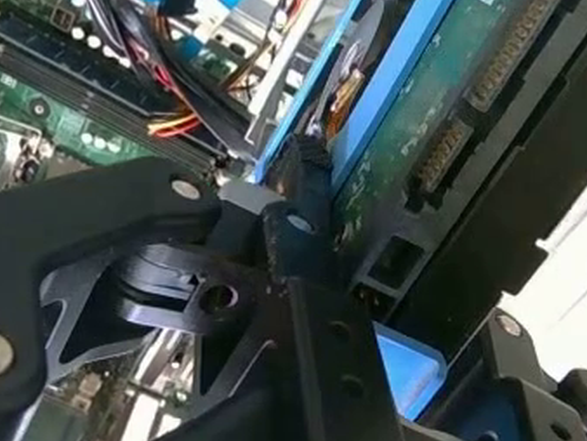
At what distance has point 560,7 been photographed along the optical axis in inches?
3.88

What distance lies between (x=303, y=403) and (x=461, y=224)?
0.049 meters

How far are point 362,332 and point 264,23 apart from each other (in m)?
0.313

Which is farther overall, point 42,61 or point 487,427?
point 42,61

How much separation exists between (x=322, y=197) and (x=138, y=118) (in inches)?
10.73

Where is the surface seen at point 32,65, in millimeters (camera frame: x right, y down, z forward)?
(-139, -83, 375)

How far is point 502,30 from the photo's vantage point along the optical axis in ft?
0.341

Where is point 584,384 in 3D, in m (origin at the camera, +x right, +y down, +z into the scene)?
(0.049, 0.028, 0.114)

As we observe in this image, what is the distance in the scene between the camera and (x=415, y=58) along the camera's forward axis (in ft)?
0.442

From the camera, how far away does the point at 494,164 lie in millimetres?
107

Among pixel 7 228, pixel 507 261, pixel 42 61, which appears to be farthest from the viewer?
pixel 42 61

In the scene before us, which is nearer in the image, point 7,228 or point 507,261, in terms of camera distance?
point 7,228

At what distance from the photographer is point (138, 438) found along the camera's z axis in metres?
0.479

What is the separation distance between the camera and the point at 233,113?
0.320m

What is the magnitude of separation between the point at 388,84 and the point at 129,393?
0.378 metres

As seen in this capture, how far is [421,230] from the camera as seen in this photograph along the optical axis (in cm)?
11.3

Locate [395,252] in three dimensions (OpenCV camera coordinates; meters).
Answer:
(0.017, 0.005, 0.115)

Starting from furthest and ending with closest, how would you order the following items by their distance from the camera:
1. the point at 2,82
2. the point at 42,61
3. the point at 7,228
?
the point at 2,82
the point at 42,61
the point at 7,228

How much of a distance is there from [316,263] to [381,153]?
0.030 meters

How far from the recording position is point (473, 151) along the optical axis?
108 millimetres

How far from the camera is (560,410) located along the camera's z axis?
95mm

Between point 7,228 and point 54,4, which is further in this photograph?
point 54,4

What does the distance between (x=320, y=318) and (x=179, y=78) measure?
24.5 cm
